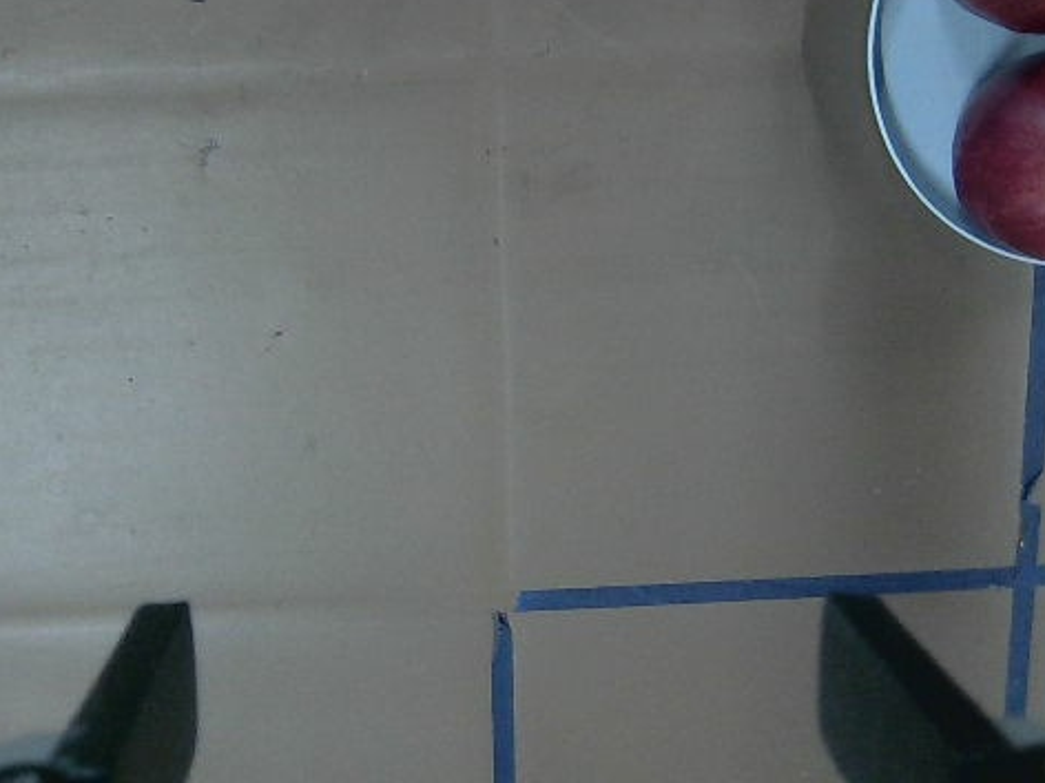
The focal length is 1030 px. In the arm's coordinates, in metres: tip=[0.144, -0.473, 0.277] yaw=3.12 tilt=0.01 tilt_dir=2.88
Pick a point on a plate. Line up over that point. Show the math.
Plate: at (930, 51)
Going straight down, the gripper lands at: (450, 322)
Error right in the picture ≈ 0.194 m
Error up in the picture ≈ 0.107 m
Picture right, in the arm's axes = (cos(yaw), sin(yaw)) = (cos(3.12), sin(3.12)) = (-1.000, 0.022)
Picture up, in the arm's axes = (-sin(yaw), cos(yaw)) = (-0.022, -1.000)
Move = error right · picture right + error up · picture up = 0.194 · (-1.000, 0.022) + 0.107 · (-0.022, -1.000) = (-0.196, -0.103) m
Goal = tip + move = (0.144, -0.473) + (-0.196, -0.103) = (-0.052, -0.576) m
Distance to move = √((-0.196)² + (-0.103)²) = 0.221 m
Lined up before moving (within 0.02 m)? 0.221 ≥ 0.02, so no
